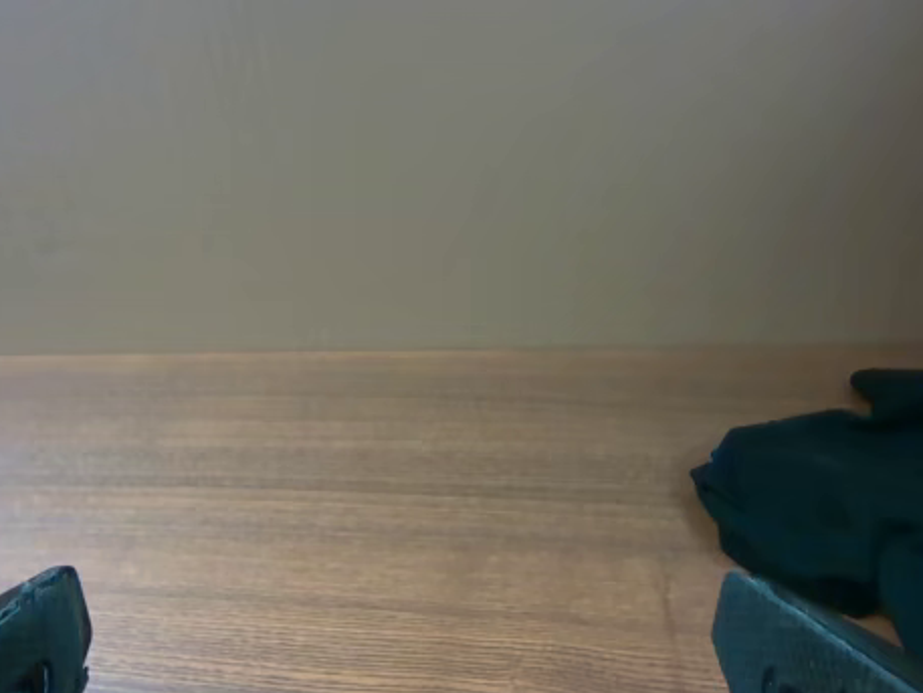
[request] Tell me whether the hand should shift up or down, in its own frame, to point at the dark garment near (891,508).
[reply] down
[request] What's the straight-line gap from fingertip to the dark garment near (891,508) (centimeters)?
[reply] 35.1 cm
